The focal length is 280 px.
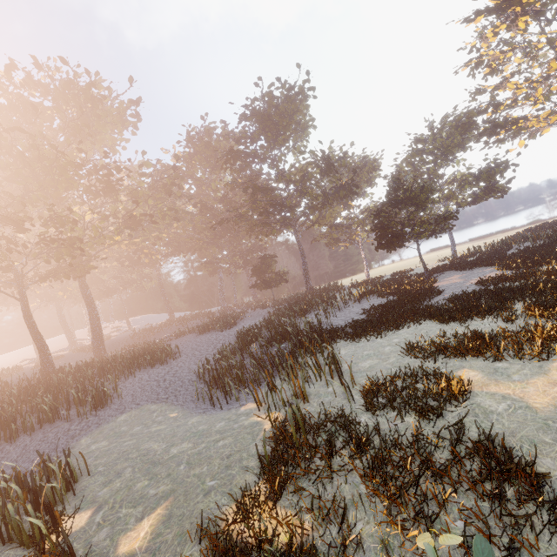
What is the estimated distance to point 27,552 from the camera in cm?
606

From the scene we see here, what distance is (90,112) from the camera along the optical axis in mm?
35594

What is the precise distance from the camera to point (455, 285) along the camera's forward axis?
62.0 ft

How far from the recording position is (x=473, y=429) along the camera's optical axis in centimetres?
569

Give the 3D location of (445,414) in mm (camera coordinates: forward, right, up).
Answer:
(6391, 3824, -3125)

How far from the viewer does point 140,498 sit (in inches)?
265

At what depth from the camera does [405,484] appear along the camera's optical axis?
472cm

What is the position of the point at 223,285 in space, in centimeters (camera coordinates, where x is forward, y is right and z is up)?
(5644, -1120, -132)

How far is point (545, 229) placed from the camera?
3491 cm

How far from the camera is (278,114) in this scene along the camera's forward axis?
110 feet

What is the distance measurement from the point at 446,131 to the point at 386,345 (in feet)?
118

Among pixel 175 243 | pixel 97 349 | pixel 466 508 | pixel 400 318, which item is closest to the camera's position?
pixel 466 508

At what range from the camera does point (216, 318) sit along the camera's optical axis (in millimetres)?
39969

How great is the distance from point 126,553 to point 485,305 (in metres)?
14.1

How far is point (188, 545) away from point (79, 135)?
37.8m

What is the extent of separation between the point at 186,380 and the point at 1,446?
27.6 ft

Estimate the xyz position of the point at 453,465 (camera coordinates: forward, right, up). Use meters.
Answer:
(5.00, 3.15, -3.35)

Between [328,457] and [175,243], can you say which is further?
[175,243]

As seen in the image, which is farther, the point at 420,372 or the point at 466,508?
the point at 420,372

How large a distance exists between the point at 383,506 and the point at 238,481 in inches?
128

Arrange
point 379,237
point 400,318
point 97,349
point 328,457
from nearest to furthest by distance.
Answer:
1. point 328,457
2. point 400,318
3. point 379,237
4. point 97,349

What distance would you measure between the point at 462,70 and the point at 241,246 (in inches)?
1821

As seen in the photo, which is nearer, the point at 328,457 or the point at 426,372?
the point at 328,457
